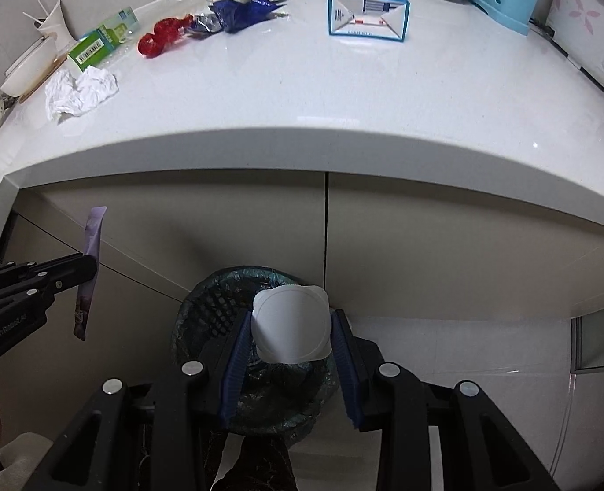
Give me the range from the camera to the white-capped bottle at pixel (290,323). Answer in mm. The white-capped bottle at pixel (290,323) lies at roughly 117 mm from the camera.
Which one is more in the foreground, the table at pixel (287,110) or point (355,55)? Between point (355,55) and the table at pixel (287,110), the nearer to the camera turns out to be the table at pixel (287,110).
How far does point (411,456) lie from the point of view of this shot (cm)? Looking through the camera, point (411,456) is about 4.1 cm away.
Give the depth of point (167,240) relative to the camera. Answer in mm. Point (167,240) has a depth from the camera of 389 mm.
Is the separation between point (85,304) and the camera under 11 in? Yes.
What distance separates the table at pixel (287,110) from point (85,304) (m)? The table at pixel (287,110) and point (85,304) are 0.196 m apart.
